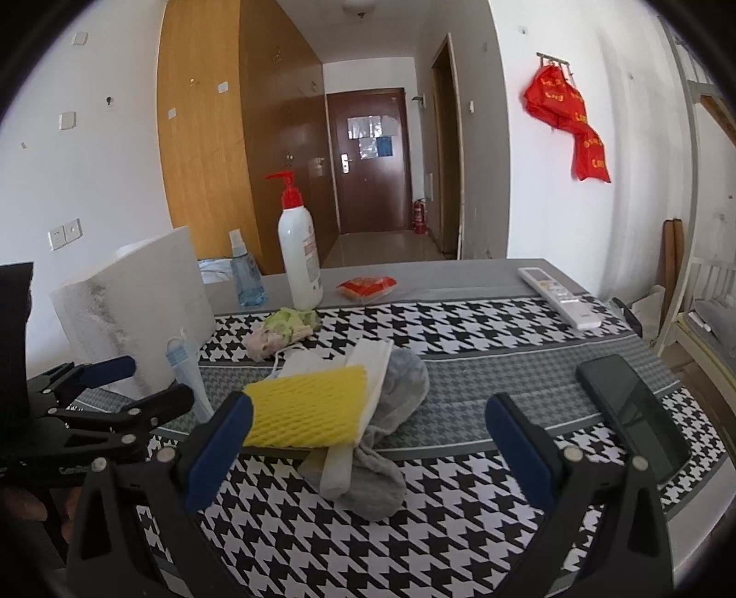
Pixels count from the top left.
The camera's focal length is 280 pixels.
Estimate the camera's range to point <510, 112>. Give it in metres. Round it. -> 0.90 metres.
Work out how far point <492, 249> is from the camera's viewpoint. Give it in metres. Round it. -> 1.45 metres.
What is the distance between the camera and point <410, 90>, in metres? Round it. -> 2.80 metres.
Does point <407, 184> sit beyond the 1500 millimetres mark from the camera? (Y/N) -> Y.
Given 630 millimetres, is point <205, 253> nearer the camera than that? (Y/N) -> N.
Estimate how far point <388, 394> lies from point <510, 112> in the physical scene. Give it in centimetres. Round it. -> 133 centimetres.
